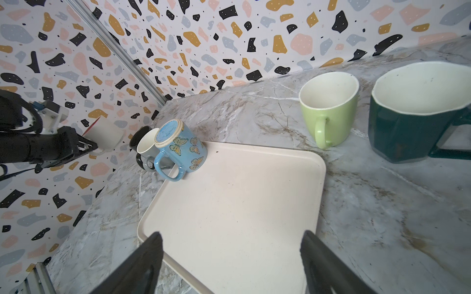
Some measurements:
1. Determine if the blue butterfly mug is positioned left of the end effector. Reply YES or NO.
YES
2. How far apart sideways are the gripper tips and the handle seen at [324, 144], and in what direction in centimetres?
right: 13.5 cm
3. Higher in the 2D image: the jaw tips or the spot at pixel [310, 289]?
the jaw tips
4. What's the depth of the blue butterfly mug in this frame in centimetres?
about 37.6 cm
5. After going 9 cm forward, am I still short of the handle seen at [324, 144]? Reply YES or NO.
YES
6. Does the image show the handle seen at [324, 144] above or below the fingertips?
above
